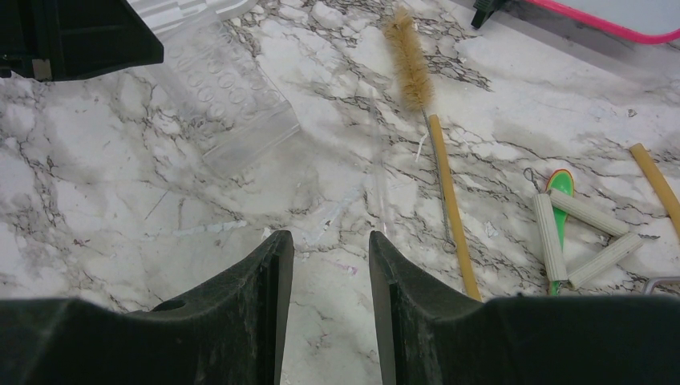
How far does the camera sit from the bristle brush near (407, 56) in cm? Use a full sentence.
In camera coordinates, the bristle brush near (407, 56) has a depth of 27.8 centimetres.

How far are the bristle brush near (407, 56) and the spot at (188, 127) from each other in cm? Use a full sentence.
The bristle brush near (407, 56) and the spot at (188, 127) are 19.5 centimetres apart.

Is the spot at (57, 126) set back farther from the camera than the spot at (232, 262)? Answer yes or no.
yes

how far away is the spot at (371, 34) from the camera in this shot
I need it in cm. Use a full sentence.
Seen from the camera, the spot at (371, 34) lies at a depth of 31.4 centimetres.

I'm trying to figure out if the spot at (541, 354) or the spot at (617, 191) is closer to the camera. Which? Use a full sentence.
Depth-wise, of the spot at (541, 354) and the spot at (617, 191), the nearer is the spot at (541, 354).

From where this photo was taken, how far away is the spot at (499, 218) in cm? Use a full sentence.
The spot at (499, 218) sits 24.4 centimetres from the camera.

